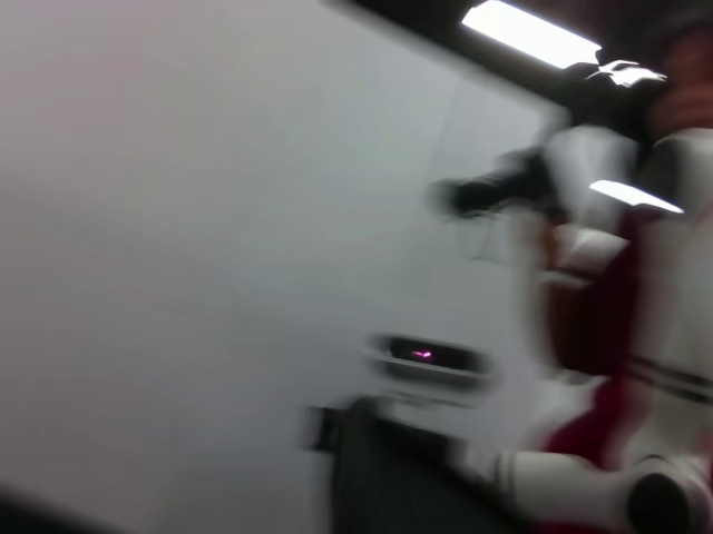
farther-by point (x=358, y=131) vs point (x=66, y=276) (centimeters): 13.0
point (x=84, y=83) distance to camera (centimeters): 80.7
point (x=120, y=82) / point (x=349, y=218) distance (centimeters): 32.5
distance from point (x=66, y=276) to point (x=358, y=131) (centimeters): 41.0
3D distance between point (x=243, y=98) and point (x=120, y=141) (centimeters): 16.1
point (x=349, y=218) z distance from camera (centimeters): 89.9
point (x=120, y=141) observed depth (centimeters): 81.5
